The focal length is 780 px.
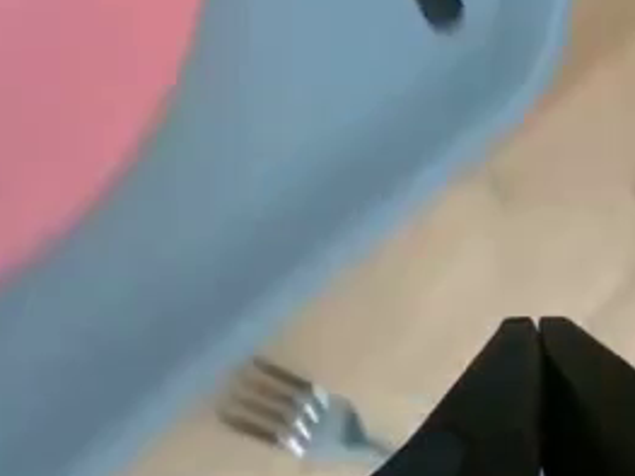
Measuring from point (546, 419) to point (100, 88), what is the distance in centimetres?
19.4

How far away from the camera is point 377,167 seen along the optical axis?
0.29 metres

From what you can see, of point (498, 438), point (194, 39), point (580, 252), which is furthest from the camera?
point (580, 252)

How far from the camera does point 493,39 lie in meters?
0.31

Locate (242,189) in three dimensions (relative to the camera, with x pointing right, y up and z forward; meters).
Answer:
(-0.025, 0.017, 0.281)

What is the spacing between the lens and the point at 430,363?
324 millimetres

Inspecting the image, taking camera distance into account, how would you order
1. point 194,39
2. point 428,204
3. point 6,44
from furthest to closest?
point 428,204, point 194,39, point 6,44

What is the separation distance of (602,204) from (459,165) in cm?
10.3

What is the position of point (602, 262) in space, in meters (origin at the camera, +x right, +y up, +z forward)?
(0.136, -0.012, 0.358)

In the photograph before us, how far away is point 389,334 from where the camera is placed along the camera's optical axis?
31.4 centimetres

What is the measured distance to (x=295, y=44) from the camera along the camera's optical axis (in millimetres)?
282

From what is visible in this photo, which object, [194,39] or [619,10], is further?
[619,10]

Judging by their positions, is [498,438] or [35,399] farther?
[35,399]

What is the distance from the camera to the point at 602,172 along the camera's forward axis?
351 millimetres

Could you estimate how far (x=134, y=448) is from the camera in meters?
0.26

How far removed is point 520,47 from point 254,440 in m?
0.18

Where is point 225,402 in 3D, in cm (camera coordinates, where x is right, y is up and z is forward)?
(-3.1, -5.8, 28.9)

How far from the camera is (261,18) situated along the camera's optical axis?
0.905ft

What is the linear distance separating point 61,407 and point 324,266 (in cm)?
9.4

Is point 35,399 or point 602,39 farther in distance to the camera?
point 602,39

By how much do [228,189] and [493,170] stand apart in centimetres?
11.5

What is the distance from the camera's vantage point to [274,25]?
0.28m

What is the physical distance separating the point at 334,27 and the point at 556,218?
0.14 meters
